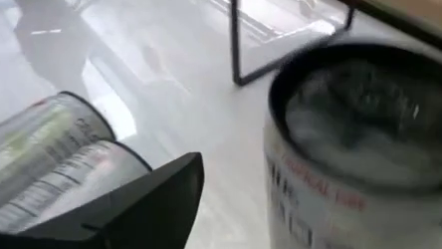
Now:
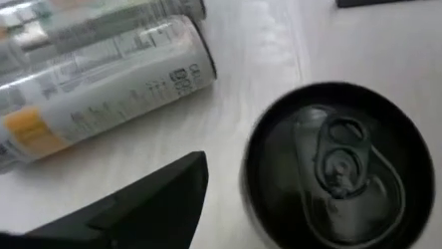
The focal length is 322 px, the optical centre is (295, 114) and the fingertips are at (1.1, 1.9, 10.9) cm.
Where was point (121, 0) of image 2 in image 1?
[3, 159]
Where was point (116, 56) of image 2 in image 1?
[28, 215]
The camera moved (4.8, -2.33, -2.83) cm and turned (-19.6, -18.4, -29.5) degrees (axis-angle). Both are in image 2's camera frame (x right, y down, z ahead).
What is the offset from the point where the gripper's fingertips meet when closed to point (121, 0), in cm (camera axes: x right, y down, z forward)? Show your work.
Same point in image 1: (3, 159)
Lens distortion: small
Without the rotation = (3, 159) rotated by (19.6, 18.4, 29.5) degrees = (175, -55)
Shift in y = -55 − 0 = -55 px
Pixels from centre = -55 − 114 = -169 px
Depth = (focal length × move down − pixels from centre × move ahead) / shift = (322 × (-2.33) − (-169) × (-2.83)) / (-55) = (-750.26 − 478.27) / (-55) = -1228.53 / (-55) = 22.3 cm
Right of the camera = (x − centre x) × depth / focal length = (121 − 295) × 22.3 / 322 = -12.1 cm
Down from the camera = (y − centre y) × depth / focal length = (0 − 114) × 22.3 / 322 = -7.9 cm
Offset = (right, down, depth) − fingertips = (-12.1, -7.9, 22.3) − (1.1, 1.9, 10.9) = (-13.2, -9.8, 11.4) cm
Between the fingers? no
